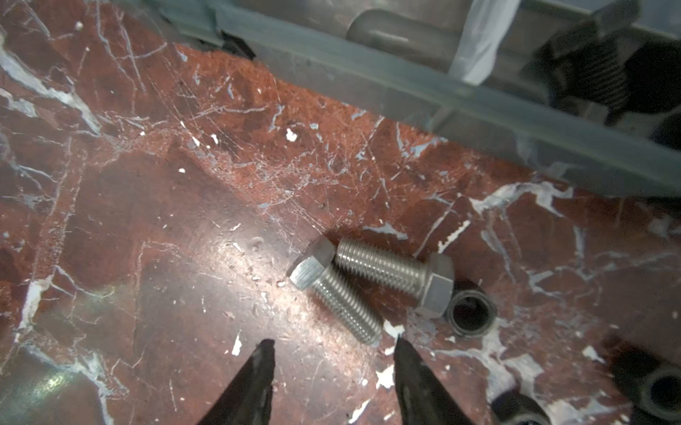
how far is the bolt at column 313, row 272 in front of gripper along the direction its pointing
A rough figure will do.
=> Approx. 0.02 m
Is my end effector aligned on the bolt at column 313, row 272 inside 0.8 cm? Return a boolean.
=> False
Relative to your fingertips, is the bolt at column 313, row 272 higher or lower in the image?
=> Higher
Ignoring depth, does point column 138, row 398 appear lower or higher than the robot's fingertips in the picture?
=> Lower
